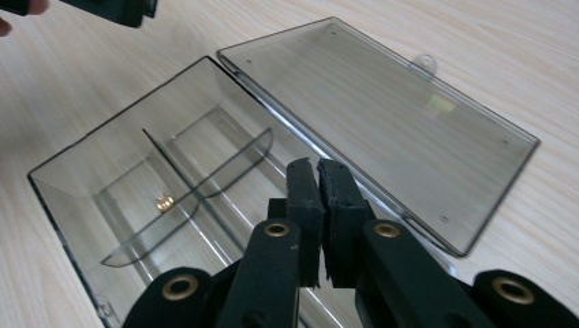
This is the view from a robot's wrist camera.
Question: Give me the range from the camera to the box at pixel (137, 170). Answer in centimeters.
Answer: 20.5 centimeters

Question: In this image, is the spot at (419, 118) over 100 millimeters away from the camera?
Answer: Yes

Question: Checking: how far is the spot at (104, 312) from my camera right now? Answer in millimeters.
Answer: 124 millimeters

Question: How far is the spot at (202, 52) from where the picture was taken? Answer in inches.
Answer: 10.1 inches

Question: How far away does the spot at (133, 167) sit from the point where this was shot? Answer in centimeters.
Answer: 20.7 centimeters

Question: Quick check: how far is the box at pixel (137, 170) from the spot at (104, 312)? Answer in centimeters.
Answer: 10.4 centimeters

